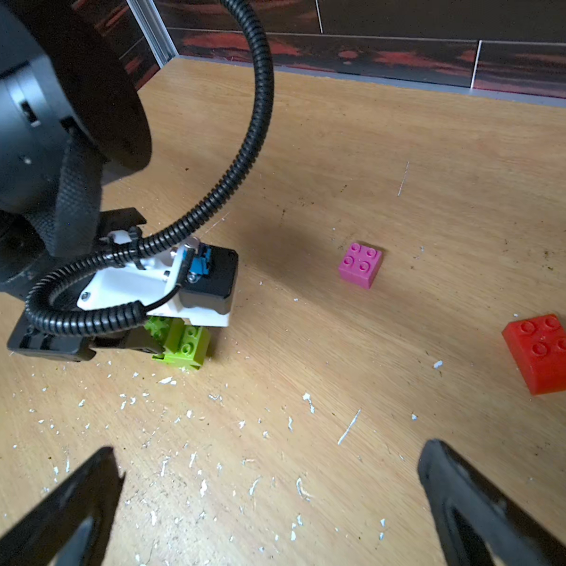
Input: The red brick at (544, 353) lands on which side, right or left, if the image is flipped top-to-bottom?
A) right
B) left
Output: A)
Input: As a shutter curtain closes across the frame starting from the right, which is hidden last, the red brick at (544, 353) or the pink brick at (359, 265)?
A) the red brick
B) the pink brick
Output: B)
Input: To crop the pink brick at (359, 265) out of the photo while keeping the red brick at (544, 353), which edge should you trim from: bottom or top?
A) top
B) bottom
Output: A)
